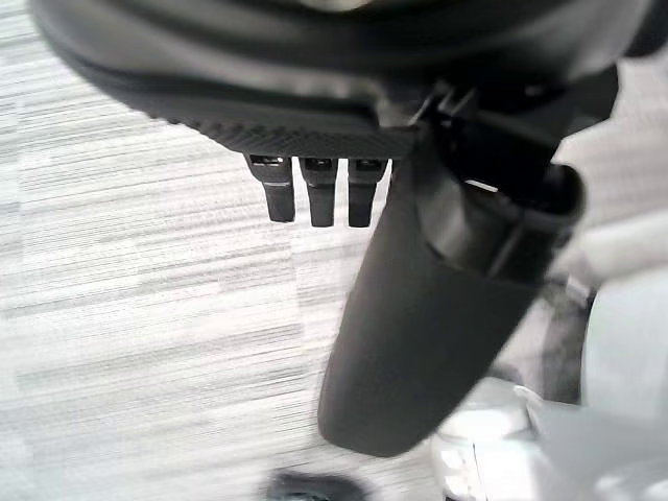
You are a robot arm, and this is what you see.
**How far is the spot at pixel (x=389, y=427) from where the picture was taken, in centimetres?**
9.5 centimetres

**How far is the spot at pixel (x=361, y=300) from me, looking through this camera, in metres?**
0.079 metres

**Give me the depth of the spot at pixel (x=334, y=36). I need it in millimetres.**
43 millimetres

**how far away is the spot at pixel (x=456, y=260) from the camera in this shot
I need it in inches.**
2.3 inches

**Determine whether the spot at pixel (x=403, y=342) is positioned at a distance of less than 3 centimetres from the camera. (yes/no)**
no

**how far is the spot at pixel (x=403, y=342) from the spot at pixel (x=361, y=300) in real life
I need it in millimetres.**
14 millimetres

